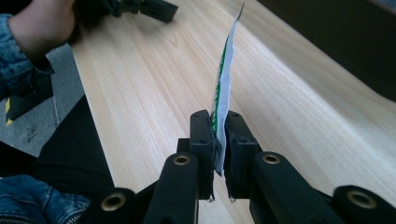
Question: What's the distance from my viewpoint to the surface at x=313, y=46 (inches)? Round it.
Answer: 7 in

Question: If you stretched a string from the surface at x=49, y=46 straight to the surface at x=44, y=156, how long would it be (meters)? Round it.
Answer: 0.17 m

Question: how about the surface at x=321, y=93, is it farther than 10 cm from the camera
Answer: Yes

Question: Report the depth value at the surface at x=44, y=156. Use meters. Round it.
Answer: 0.32 m

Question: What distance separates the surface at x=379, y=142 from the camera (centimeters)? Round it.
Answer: 15 cm

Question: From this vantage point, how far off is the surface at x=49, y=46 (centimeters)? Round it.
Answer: 27 cm

